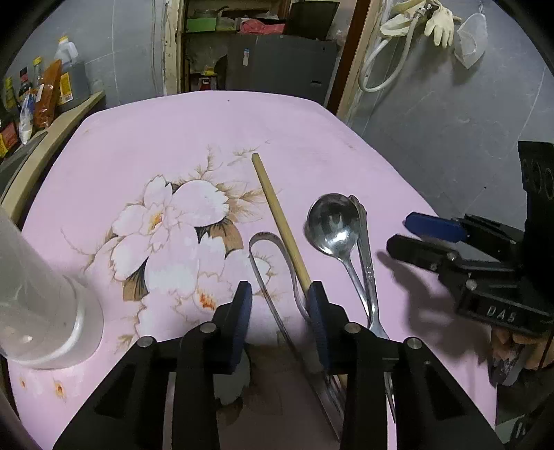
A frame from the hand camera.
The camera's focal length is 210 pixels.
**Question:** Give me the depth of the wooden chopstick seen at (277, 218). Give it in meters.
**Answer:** The camera is 0.165m from the wooden chopstick seen at (277, 218).

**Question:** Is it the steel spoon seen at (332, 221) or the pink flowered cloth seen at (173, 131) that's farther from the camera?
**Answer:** The pink flowered cloth is deeper.

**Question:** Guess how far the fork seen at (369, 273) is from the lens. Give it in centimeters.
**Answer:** That's 14.7cm.

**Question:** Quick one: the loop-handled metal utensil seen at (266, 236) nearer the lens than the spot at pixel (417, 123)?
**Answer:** Yes

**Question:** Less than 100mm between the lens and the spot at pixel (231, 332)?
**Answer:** Yes

